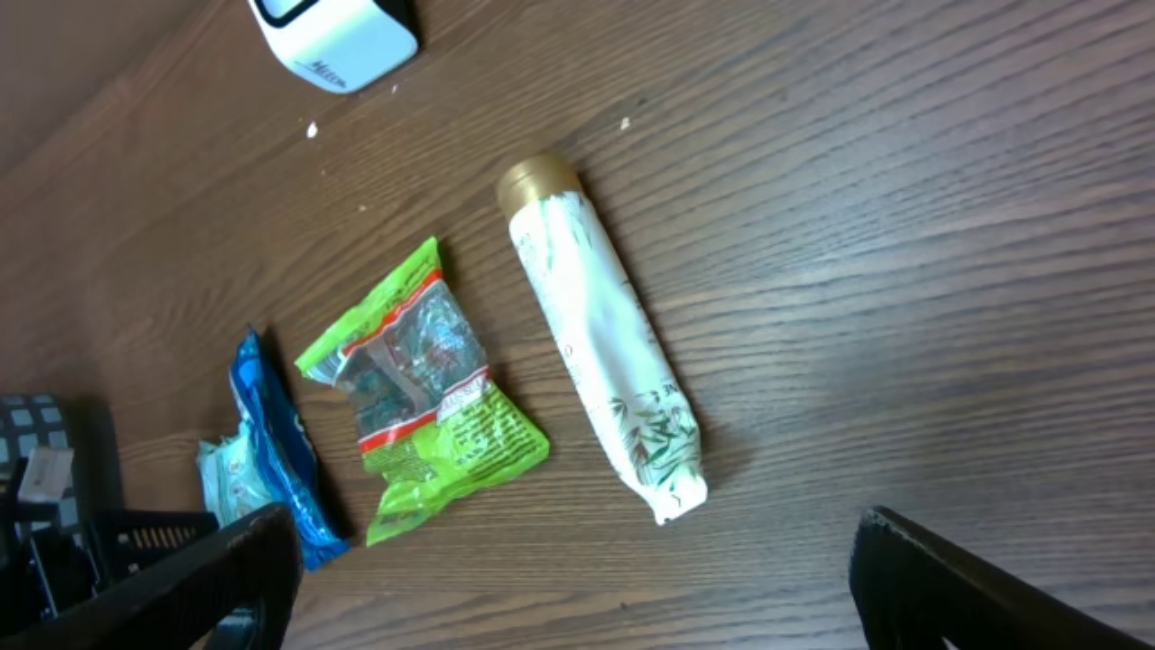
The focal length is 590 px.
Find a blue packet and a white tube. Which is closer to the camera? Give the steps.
Blue packet: at (282, 450), depth ≈ 45.0 cm
White tube: at (632, 396), depth ≈ 29.9 cm
Comparison: 29.9 < 45.0
Answer: white tube
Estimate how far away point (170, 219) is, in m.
0.56
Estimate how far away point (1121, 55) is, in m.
0.24
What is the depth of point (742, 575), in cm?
31.7
